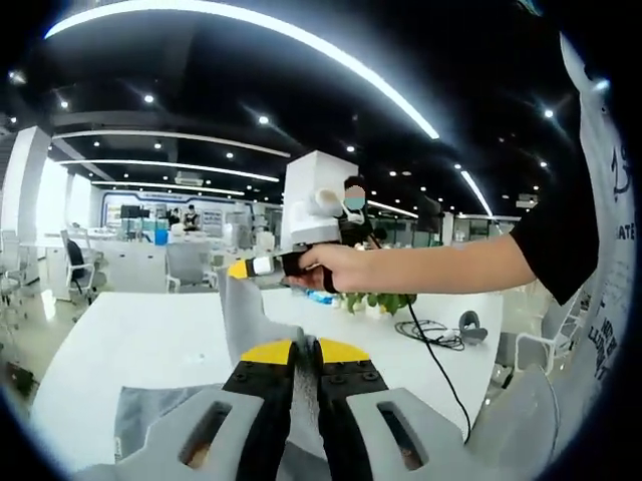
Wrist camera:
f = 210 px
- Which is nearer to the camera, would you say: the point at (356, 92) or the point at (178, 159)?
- Going with the point at (356, 92).
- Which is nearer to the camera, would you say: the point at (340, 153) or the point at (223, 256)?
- Going with the point at (223, 256).
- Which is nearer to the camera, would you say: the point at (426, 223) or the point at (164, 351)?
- Going with the point at (164, 351).
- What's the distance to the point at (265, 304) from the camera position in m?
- Around 1.00 metres.
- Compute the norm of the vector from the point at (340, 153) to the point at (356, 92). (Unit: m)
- Straight line: 1.71 metres.
